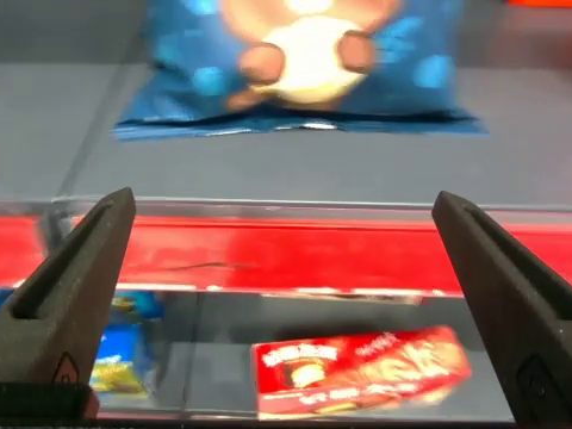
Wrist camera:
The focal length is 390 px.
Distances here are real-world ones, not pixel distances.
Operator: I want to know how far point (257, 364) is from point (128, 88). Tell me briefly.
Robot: Estimated: 31.5 centimeters.
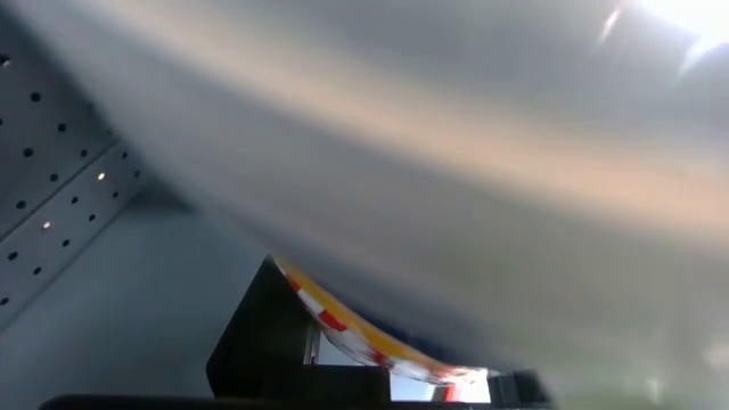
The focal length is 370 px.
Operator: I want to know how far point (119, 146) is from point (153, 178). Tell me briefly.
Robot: Estimated: 4.0 centimeters.
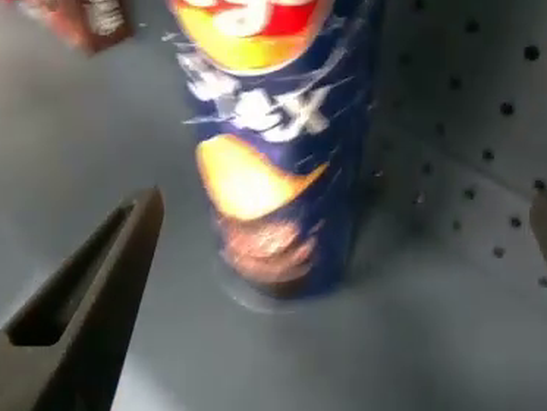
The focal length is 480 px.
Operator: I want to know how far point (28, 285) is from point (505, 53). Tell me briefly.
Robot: Estimated: 25.0 centimeters.
